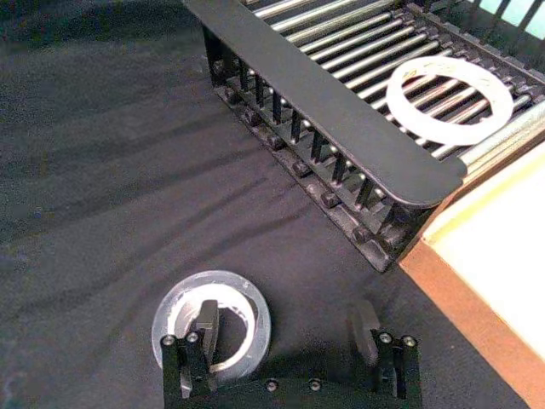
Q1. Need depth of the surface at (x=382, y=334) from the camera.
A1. I'd say 157 mm.

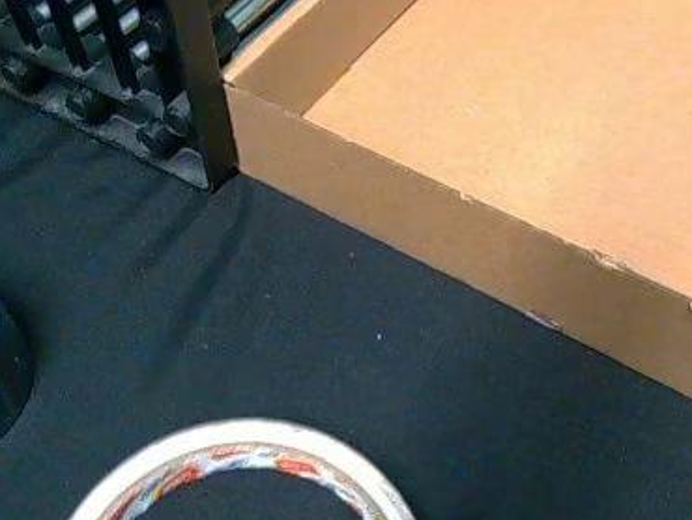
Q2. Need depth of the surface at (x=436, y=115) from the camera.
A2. I'd say 279 mm.

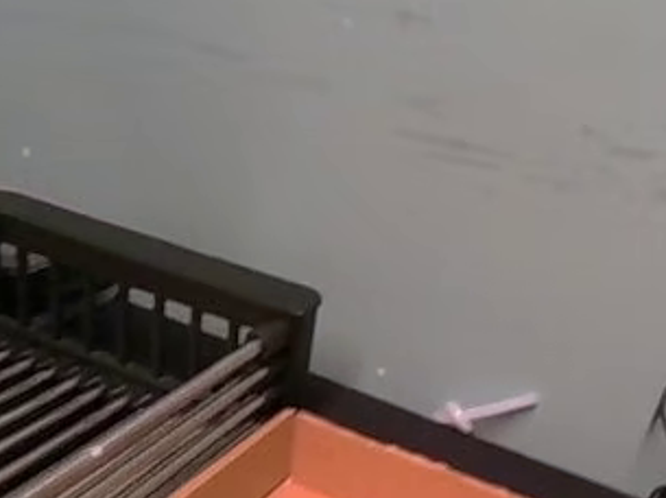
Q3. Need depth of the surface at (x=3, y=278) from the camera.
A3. I'd say 521 mm.

